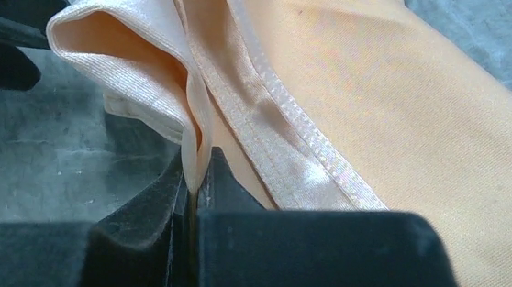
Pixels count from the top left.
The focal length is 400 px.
(1) How far the fingers are from the cloth at pixel (250, 43) (millimeters)?
Solution: 46 mm.
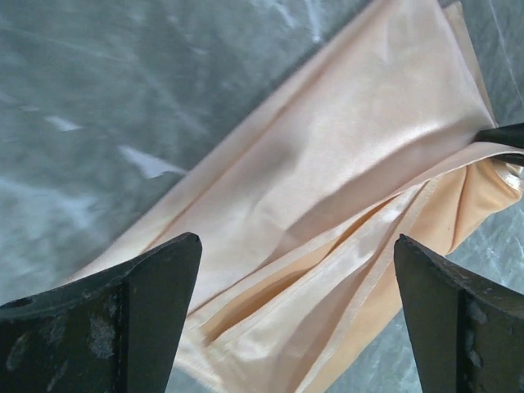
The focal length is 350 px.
(2) How far the fingers are from the peach-orange shiny cloth napkin at pixel (350, 167) (millimeters)?
Solution: 79 mm.
